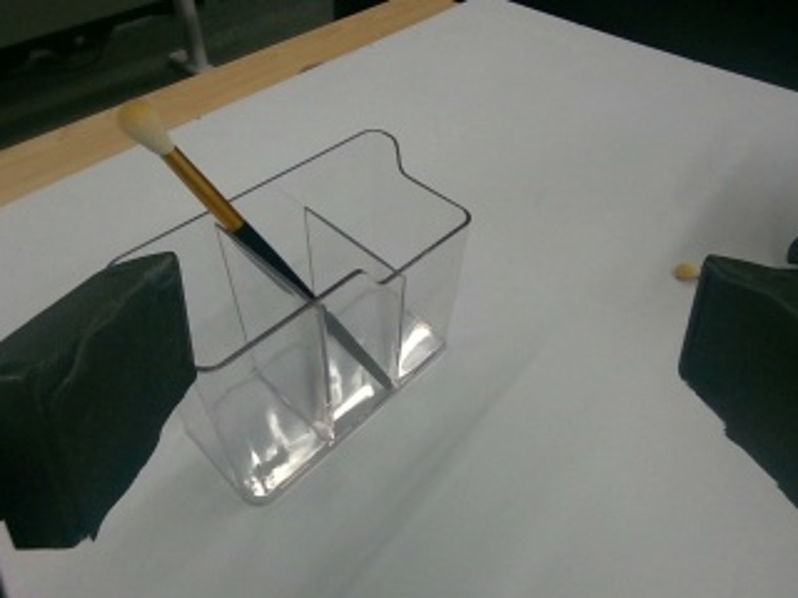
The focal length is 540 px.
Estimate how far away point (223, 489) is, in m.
0.233
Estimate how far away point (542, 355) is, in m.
0.287
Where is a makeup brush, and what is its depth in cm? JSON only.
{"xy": [135, 118], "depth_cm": 16.6}
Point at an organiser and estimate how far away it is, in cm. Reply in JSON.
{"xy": [273, 379], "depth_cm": 17.6}
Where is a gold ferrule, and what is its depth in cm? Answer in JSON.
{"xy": [183, 168], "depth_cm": 18.1}
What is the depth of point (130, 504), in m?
0.228
